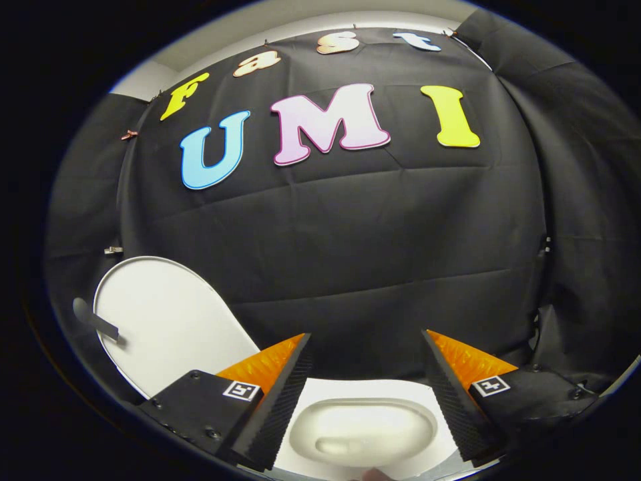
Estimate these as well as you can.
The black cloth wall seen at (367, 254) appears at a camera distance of 606 mm.
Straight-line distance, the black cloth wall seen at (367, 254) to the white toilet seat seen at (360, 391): 412 mm.
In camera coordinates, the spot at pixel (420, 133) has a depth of 547 mm.
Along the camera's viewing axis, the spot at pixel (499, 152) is 493 mm out.
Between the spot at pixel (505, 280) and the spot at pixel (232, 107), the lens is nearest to the spot at pixel (505, 280).
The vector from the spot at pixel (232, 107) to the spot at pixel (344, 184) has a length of 615 mm.
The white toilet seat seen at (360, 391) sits 348 mm from the camera.
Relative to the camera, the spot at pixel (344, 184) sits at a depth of 605 mm.
